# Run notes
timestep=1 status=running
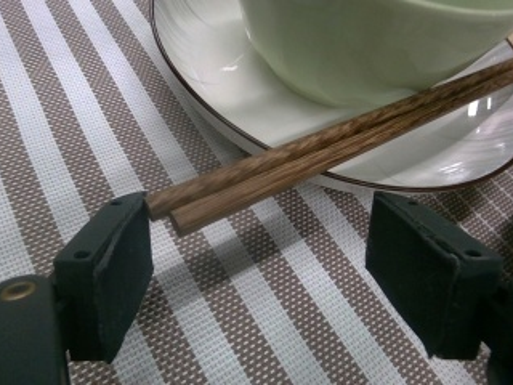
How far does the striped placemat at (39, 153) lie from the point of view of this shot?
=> 0.132 metres
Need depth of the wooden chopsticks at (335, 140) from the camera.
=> 0.111 metres
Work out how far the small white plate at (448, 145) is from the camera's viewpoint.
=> 0.171 metres
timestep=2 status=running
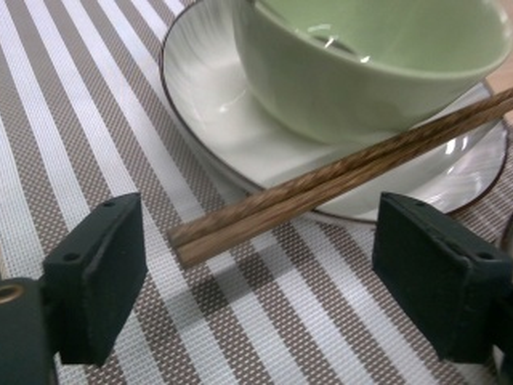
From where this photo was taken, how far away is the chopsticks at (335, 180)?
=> 0.135 metres
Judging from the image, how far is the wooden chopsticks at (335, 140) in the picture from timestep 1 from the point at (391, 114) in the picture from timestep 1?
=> 0.034 metres
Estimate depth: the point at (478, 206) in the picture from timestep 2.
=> 0.200 metres
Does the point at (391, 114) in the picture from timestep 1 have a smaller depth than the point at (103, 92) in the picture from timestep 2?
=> yes
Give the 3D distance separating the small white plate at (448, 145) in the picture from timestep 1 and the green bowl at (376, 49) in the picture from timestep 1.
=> 0.077 metres
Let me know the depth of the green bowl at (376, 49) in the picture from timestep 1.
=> 0.118 metres
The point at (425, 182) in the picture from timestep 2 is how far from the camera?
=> 0.184 metres
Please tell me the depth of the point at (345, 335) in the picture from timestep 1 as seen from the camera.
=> 0.124 metres
